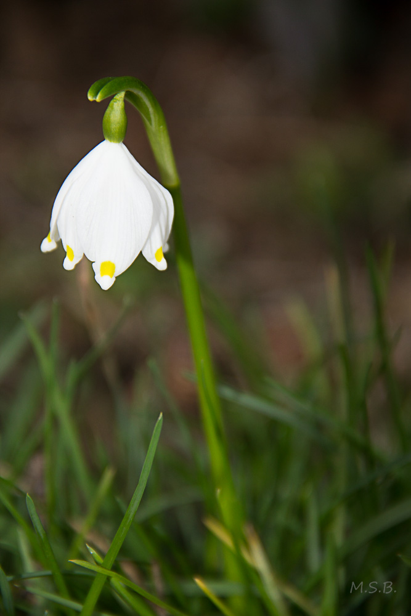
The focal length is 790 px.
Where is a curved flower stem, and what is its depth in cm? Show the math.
Pixel: (186, 283)
Edge pixels: (137, 80), (238, 526)
Size in pixels = √((238 − 137)² + (526 − 80)²) = 457 px
Actual size ≈ 7.5 cm
Depth = focal length × actual size ÷ size in pixels = 790 × 7.5 ÷ 457 = 13.0 cm
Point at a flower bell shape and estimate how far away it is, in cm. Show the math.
Pixel: (111, 214)
Edge pixels: (106, 289), (114, 142)
Size in pixels = √((114 − 106)² + (289 − 142)²) = 147 px
Actual size ≈ 2.2 cm
Depth = focal length × actual size ÷ size in pixels = 790 × 2.2 ÷ 147 = 11.8 cm
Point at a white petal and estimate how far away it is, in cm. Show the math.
Pixel: (113, 212)
Edge pixels: (116, 273), (117, 144)
Size in pixels = √((117 − 116)² + (273 − 144)²) = 129 px
Actual size ≈ 1.9 cm
Depth = focal length × actual size ÷ size in pixels = 790 × 1.9 ÷ 129 = 11.6 cm
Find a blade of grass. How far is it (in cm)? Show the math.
Pixel: (386, 348)
Edge pixels: (368, 246), (403, 451)
Size in pixels = √((403 − 368)² + (451 − 246)²) = 208 px
Actual size ≈ 4.1 cm
Depth = focal length × actual size ÷ size in pixels = 790 × 4.1 ÷ 208 = 15.6 cm
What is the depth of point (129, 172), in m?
0.119
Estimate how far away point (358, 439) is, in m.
0.155
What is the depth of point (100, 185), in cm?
11.8
